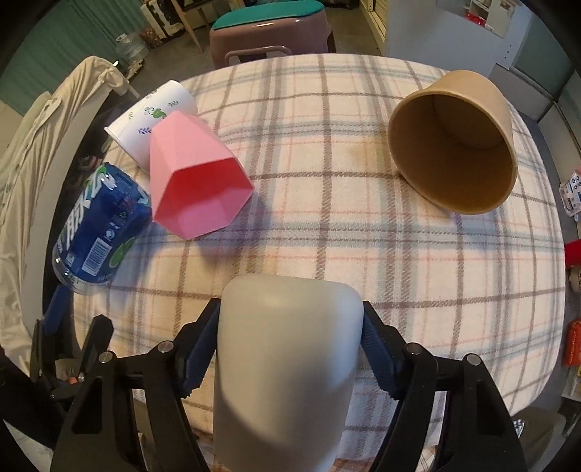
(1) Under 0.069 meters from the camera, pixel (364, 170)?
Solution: no
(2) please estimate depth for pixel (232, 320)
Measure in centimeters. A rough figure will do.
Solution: around 9 centimeters
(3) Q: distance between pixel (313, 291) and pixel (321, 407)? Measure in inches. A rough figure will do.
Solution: around 2 inches
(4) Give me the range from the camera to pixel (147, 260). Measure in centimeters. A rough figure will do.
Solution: around 17 centimeters
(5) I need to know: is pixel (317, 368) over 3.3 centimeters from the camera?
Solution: yes
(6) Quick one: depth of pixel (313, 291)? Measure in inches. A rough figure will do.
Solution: around 3 inches
